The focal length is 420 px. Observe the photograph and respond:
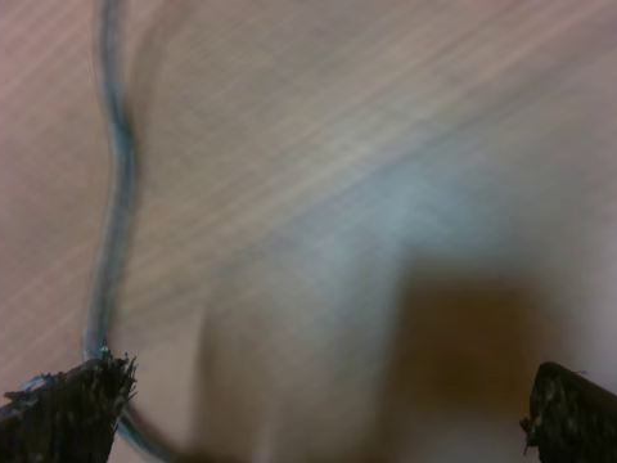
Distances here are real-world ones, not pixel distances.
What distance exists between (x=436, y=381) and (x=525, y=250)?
46 mm

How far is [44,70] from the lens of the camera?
0.175m

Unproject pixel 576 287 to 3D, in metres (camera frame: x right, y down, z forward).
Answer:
(0.075, 0.016, 0.111)

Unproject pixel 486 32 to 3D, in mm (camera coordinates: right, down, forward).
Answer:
(56, -62, 127)

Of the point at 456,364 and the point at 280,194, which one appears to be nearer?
the point at 456,364

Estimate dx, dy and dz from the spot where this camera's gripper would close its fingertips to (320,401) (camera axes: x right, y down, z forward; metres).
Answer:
(-0.001, 0.018, 0.033)

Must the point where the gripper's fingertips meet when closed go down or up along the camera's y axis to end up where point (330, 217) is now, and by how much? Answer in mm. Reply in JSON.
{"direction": "up", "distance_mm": 39}

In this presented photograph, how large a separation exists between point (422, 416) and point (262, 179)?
8.9 centimetres

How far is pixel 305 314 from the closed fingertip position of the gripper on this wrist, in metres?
0.039

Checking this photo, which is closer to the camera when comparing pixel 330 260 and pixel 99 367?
pixel 99 367

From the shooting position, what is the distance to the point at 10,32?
0.183 metres

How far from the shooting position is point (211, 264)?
14.3cm

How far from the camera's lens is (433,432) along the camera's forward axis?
117 mm

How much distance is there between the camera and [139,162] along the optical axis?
157 millimetres

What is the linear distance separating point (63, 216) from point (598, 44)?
0.627ft

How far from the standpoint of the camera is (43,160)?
0.169 m

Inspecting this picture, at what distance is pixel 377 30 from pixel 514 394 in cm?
12.0

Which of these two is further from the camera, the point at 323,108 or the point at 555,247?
the point at 323,108

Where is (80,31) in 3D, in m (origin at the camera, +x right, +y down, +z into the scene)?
(-0.092, -0.081, 0.173)

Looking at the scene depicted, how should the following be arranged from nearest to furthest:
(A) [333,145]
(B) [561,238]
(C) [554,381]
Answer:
(C) [554,381] → (B) [561,238] → (A) [333,145]

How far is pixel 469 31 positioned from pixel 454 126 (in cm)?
3.2

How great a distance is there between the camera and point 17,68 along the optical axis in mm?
180

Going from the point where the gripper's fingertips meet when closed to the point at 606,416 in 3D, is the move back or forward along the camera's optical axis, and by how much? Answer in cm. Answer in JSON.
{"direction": "back", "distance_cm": 2.6}

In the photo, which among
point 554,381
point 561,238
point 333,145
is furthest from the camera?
point 333,145

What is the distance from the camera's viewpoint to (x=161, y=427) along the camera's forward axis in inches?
5.56

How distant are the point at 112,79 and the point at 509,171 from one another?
0.488 feet

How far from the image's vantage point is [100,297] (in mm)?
154
